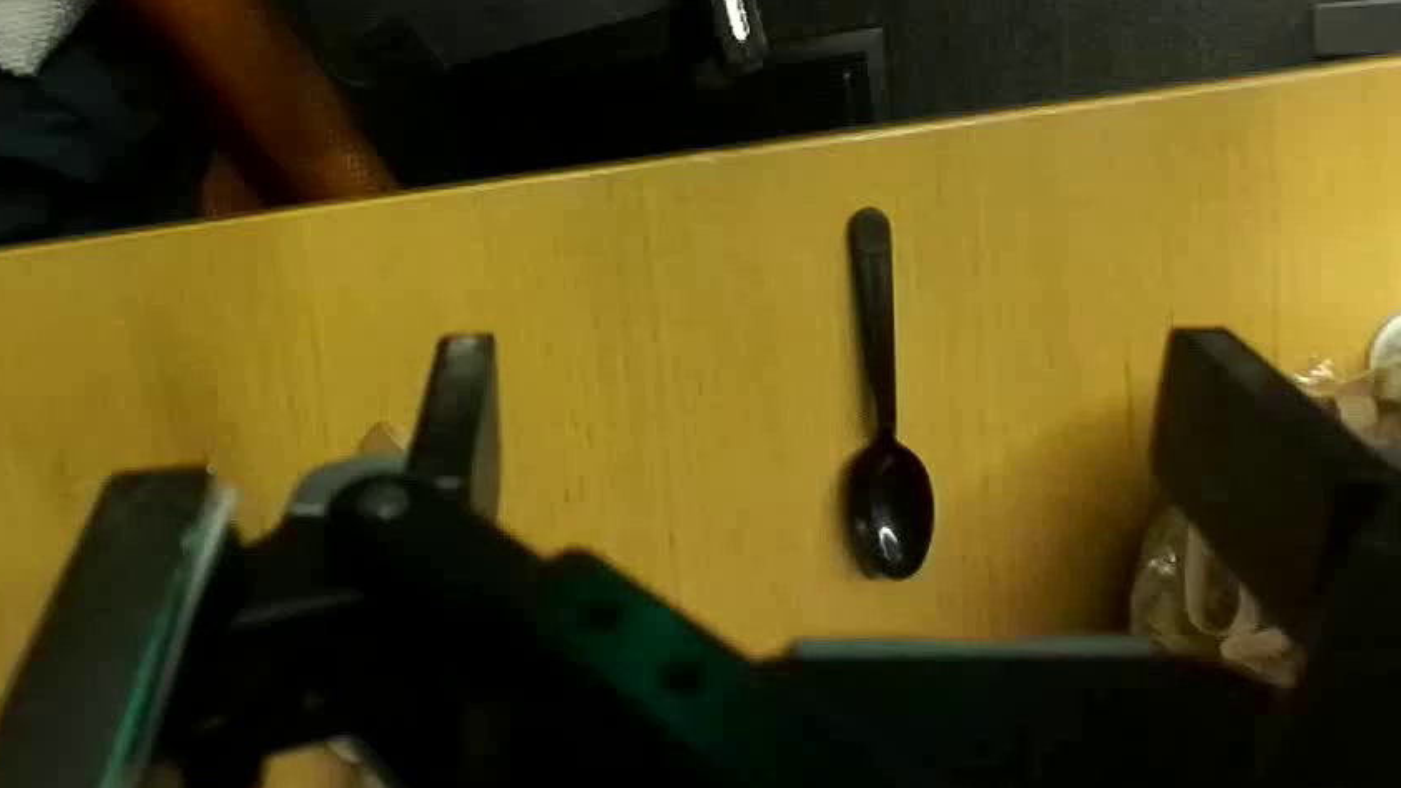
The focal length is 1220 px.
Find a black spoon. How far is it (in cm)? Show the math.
Position in the image: (886, 476)
Endpoints: (889, 226), (889, 577)
Apparent size = 577 - 226 = 351 px
Actual size ~ 15.1 cm
Depth = focal length * actual size / apparent size = 1220 * 15.1 / 351 = 52.5 cm
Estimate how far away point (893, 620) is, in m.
0.543
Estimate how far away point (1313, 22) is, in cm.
131.5
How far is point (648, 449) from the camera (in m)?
0.531
